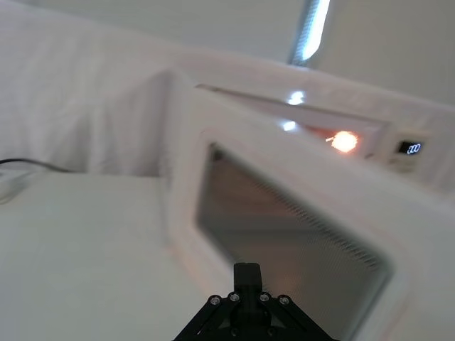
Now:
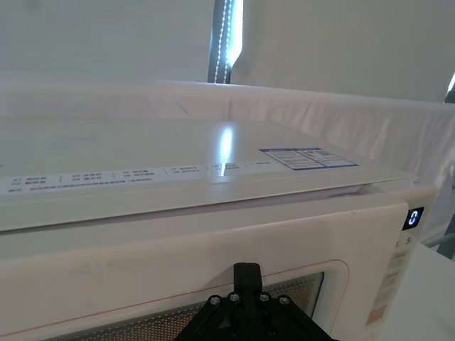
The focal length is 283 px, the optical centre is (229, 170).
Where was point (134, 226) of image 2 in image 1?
[288, 104]
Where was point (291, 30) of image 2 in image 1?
[357, 36]
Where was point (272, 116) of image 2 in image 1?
[333, 97]
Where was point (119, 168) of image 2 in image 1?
[266, 92]
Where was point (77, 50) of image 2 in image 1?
[204, 34]
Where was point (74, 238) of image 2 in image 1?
[271, 101]
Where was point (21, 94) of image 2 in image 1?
[192, 56]
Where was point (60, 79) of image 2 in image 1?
[212, 50]
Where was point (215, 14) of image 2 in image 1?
[301, 19]
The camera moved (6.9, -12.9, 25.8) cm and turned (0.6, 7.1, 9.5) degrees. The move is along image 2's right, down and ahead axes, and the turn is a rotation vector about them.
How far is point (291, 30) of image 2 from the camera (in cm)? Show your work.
Same point in image 1: (357, 36)
Lens distortion: small
Corrected for the turn = (357, 36) rotated by (-0.6, -7.1, -9.5) degrees = (294, 29)
Disparity in x = 294 − 291 = 3 px, too small to triangulate
Estimated depth ≈ 79.9 cm
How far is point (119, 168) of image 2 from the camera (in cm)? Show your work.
Same point in image 1: (266, 92)
Lens distortion: small
Corrected for the turn = (266, 92) rotated by (-0.6, -7.1, -9.5) degrees = (218, 93)
Disparity in x = 218 − 119 = 99 px
Pixels from centre = 218 − 229 = -11 px
Depth = (focal length × move right − pixels from centre × move ahead) / disparity = (283 × 6.9 − (-11) × 25.8) / 99 = (1952.7 − (-283.8)) / 99 = 2236.5 / 99 = 22.6 cm
